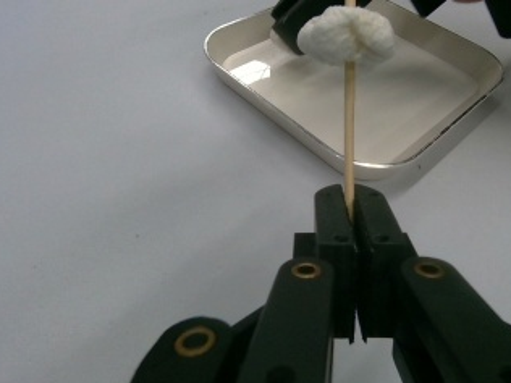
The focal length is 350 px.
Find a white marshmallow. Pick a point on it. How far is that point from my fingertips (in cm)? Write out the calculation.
Where the fingertips would meet: pixel (339, 217), depth ≈ 11.4 cm
White marshmallow: pixel (348, 36), depth ≈ 9.4 cm
Ahead = object depth − fingertip depth = 9.4 − 11.4 = -2.0 cm
Right of the fingertips ≈ 0.1 cm
Down from the fingertips ≈ -5.0 cm
Total distance = √(ahead² + right² + down²) = √((-2.0)² + 0.1² + (-5.0)²) = 5.4 cm
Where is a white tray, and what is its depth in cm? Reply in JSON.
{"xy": [421, 89], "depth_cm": 22.9}
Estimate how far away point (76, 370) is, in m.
0.119
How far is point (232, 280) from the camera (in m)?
0.143
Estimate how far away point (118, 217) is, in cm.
15.6
